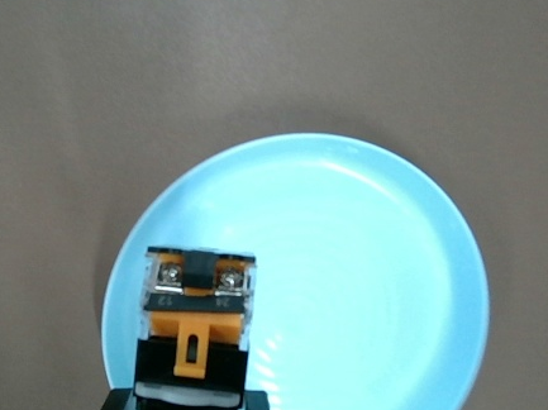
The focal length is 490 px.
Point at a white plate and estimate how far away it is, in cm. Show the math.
Location: (372, 306)
Endpoints: (137, 224), (481, 358)
Size in pixels = √((481 − 137)² + (358 − 224)²) = 369 px
Physical size ≈ 18.0 cm
Distance from the camera = focal length × physical size ÷ size in pixels = 490 × 18.0 ÷ 369 = 23.9 cm
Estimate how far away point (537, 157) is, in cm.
24.4
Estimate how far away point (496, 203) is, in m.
0.247
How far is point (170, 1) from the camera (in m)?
0.214
